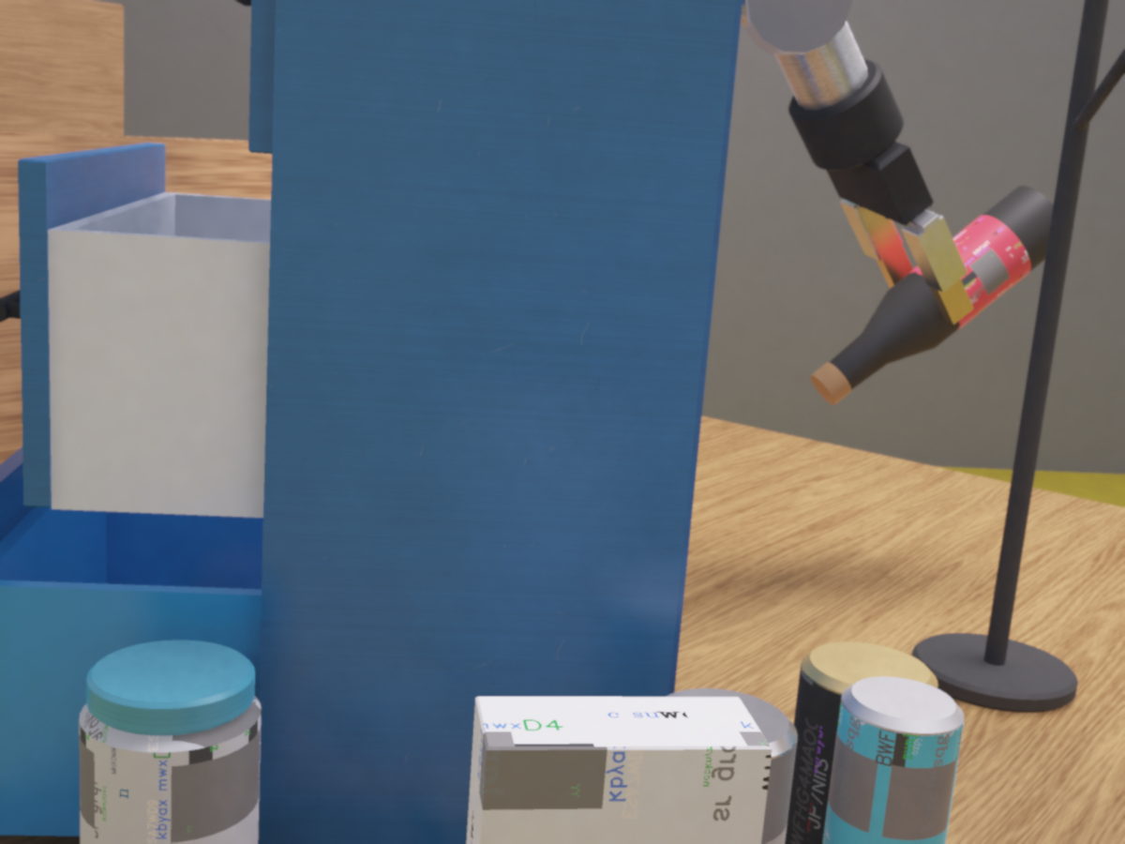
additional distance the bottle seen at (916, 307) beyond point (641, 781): 24.4 inches
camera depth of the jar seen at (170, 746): 21.9 inches
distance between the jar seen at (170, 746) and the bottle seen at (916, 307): 27.6 inches
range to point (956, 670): 37.0 inches
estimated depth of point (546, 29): 23.1 inches
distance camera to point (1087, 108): 33.1 inches
